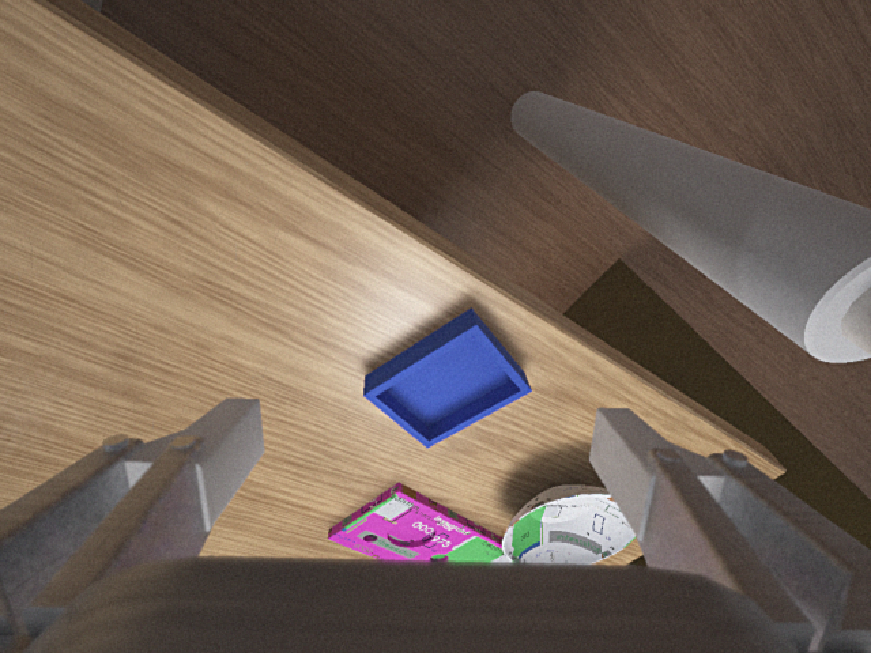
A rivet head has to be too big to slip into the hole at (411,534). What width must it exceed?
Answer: 4.4 centimetres
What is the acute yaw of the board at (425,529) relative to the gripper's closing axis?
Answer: 45 degrees
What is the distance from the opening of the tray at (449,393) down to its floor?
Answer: 1.3 centimetres
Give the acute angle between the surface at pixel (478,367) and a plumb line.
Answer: 90 degrees
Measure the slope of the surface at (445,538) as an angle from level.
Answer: 0 degrees
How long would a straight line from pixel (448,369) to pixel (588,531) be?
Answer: 23.9 centimetres
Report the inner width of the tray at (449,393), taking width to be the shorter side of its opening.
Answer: 5.7 centimetres
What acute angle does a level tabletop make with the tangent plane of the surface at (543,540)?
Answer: 39 degrees
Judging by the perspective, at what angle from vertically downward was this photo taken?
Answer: 35 degrees
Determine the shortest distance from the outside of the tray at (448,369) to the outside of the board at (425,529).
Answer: 6.7 centimetres
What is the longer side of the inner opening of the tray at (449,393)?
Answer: 7.4 centimetres
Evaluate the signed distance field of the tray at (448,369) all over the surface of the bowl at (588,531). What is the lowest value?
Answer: 9.8 centimetres
